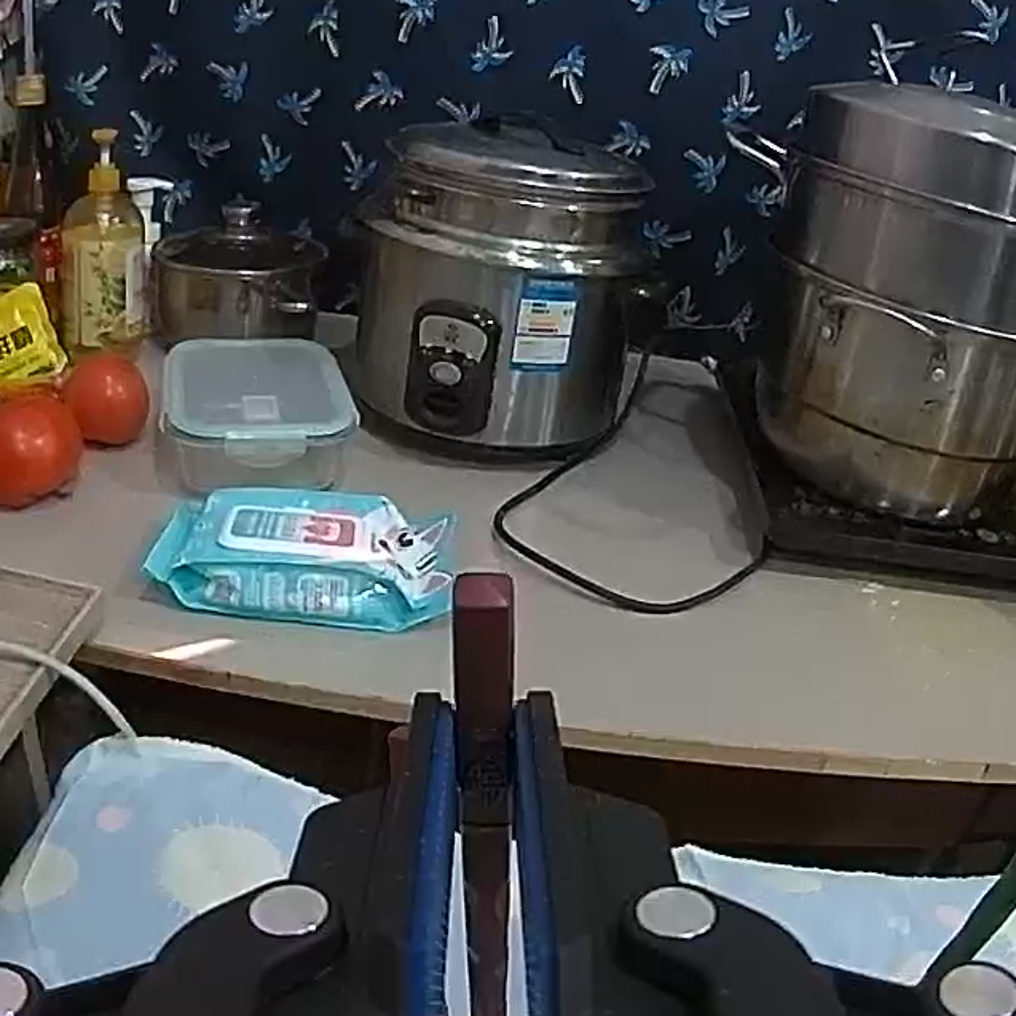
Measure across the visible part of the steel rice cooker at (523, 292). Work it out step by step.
True size: about 22.9 cm
Edge pixels: (358, 286), (632, 296)
Size in the image = sqrt((632 - 358)^2 + (296 - 286)^2) = 274 px
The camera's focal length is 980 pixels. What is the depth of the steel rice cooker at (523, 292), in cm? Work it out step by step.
Depth = focal length * true size / size in the image = 980 * 22.9 / 274 = 81.9 cm
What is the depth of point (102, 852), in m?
0.429
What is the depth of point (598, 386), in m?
0.845
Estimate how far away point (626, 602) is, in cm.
67.0
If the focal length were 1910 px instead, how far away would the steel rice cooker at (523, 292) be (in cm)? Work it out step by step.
Depth = focal length * true size / size in the image = 1910 * 22.9 / 274 = 159.6 cm
